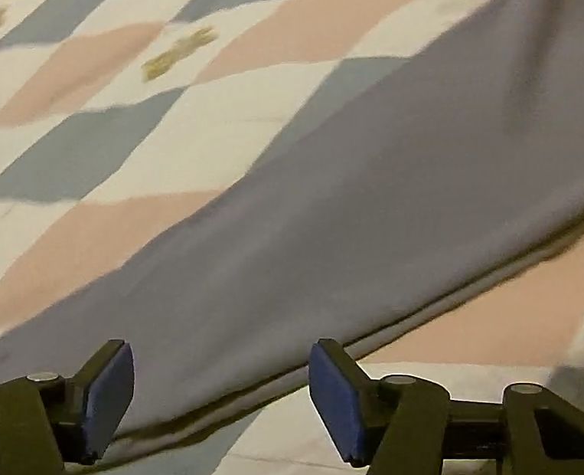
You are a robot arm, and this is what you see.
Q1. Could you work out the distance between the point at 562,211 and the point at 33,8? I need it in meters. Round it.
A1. Best guess: 0.67 meters.

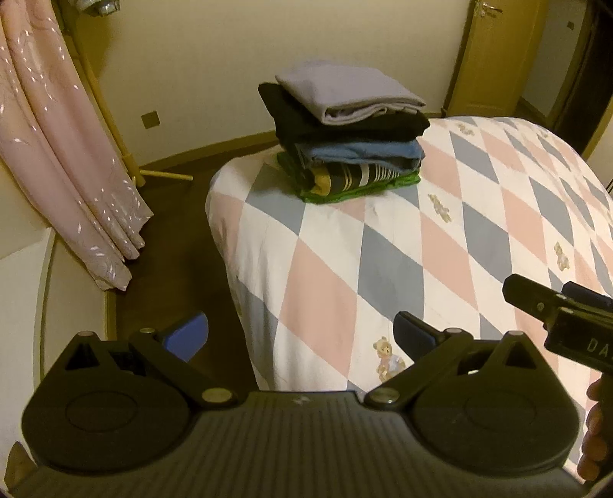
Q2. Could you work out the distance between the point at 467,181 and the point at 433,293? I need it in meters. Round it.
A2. Best guess: 0.34 meters.

